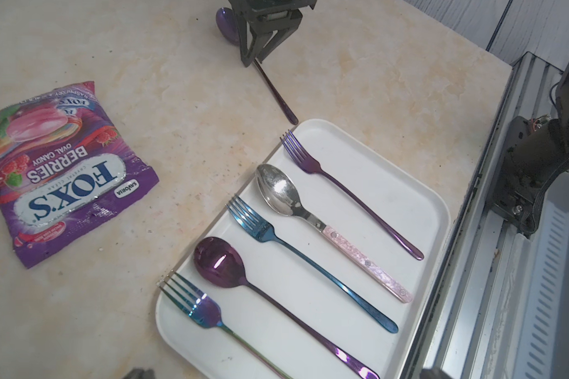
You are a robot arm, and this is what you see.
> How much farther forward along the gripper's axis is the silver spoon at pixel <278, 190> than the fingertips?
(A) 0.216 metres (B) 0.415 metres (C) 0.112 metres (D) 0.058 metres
A
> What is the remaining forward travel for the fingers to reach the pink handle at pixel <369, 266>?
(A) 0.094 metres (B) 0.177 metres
B
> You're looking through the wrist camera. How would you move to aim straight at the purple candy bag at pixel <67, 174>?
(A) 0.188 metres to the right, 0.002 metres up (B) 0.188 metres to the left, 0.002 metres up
B
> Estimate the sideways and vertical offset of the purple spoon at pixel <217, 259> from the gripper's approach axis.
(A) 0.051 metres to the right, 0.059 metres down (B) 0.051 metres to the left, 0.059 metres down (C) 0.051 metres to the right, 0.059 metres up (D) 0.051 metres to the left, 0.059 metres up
B
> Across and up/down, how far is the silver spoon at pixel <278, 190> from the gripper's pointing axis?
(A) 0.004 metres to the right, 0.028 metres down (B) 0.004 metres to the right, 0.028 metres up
A
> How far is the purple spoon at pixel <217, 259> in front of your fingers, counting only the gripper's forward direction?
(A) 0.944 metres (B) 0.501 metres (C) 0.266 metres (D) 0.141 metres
D
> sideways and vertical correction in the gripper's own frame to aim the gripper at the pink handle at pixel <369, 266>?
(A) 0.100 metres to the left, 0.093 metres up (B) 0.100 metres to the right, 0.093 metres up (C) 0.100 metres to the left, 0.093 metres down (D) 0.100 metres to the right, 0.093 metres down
D
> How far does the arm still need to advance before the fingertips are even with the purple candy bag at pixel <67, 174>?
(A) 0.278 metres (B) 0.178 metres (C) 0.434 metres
B
